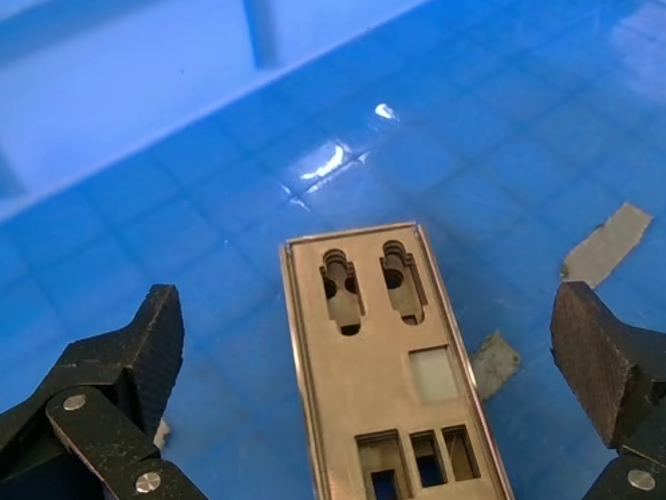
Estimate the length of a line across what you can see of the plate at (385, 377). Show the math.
True size ≈ 4.6 cm
Edge pixels: (303, 405), (473, 380)
Size in pixels = √((473 - 303)² + (405 - 380)²) = 172 px
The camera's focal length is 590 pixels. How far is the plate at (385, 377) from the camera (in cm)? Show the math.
Depth = focal length × true size / size in pixels = 590 × 4.6 / 172 = 15.8 cm
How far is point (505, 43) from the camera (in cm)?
27.2
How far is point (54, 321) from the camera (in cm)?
19.1
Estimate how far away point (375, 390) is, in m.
0.15
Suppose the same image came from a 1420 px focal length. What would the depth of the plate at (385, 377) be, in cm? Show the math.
Depth = focal length × true size / size in pixels = 1420 × 4.6 / 172 = 38.0 cm
